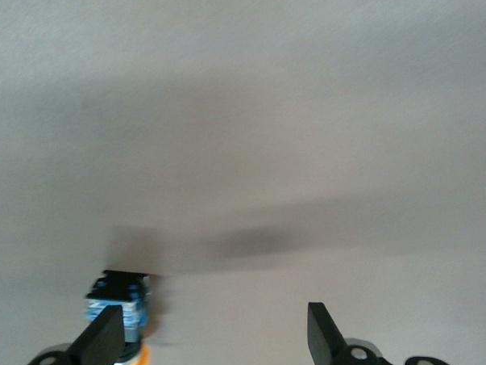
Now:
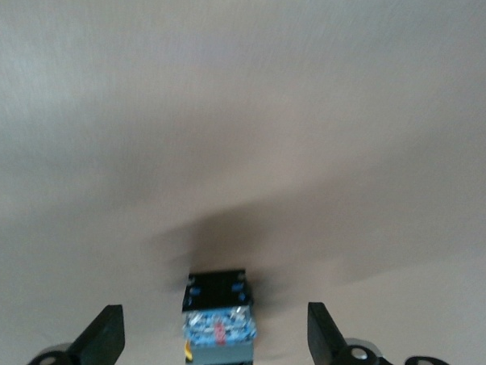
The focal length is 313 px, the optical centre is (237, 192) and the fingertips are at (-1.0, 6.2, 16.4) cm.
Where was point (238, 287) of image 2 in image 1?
[134, 287]
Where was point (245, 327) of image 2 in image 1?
[131, 317]
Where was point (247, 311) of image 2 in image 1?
[134, 306]
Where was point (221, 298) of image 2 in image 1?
[118, 293]
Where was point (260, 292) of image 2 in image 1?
[157, 293]
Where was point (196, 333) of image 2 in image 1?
[93, 314]
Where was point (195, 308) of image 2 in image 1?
[96, 297]
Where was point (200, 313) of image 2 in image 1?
[99, 301]
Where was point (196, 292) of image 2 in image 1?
[102, 285]
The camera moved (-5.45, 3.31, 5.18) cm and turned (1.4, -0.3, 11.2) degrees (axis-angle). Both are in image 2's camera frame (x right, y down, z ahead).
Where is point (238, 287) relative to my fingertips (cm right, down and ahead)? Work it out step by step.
Match in image 1: (134, 287)
Lens distortion: small
Without the rotation = (134, 287) rotated by (-1.4, 0.3, -11.2) degrees = (156, 313)
Shift in x = 156 − 238 = -82 px
Pixels from centre = 156 − 237 = -81 px
Depth = (focal length × move right − pixels from centre × move ahead) / shift = (313 × (-5.45) − (-81) × 5.18) / (-82) = (-1705.85 − (-419.58)) / (-82) = -1286.27 / (-82) = 15.7 cm
Right of the camera = (x − centre x) × depth / focal length = (238 − 237) × 15.7 / 313 = 0.1 cm
Down from the camera = (y − centre y) × depth / focal length = (287 − 192) × 15.7 / 313 = 4.8 cm
From the fingertips = (right, down, depth) − fingertips = (0.1, 4.8, 15.7) − (-1.0, 6.2, 16.4) = (1.1, -1.4, -0.7) cm
Would the fingertips close on that exact spot? maybe
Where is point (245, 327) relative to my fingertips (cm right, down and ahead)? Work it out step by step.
Match in image 1: (131, 317)
Lens distortion: small
Without the rotation = (131, 317) rotated by (-1.4, 0.3, -11.2) degrees = (159, 344)
Shift in x = 159 − 245 = -86 px
Pixels from centre = 159 − 237 = -78 px
Depth = (focal length × move right − pixels from centre × move ahead) / shift = (313 × (-5.45) − (-78) × 5.18) / (-86) = (-1705.85 − (-404.04)) / (-86) = -1301.81 / (-86) = 15.1 cm
Right of the camera = (x − centre x) × depth / focal length = (245 − 237) × 15.1 / 313 = 0.4 cm
Down from the camera = (y − centre y) × depth / focal length = (327 − 192) × 15.1 / 313 = 6.5 cm
From the fingertips = (right, down, depth) − fingertips = (0.4, 6.5, 15.1) − (-1.0, 6.2, 16.4) = (1.4, 0.3, -1.3) cm
Would the fingertips close on that exact spot? yes
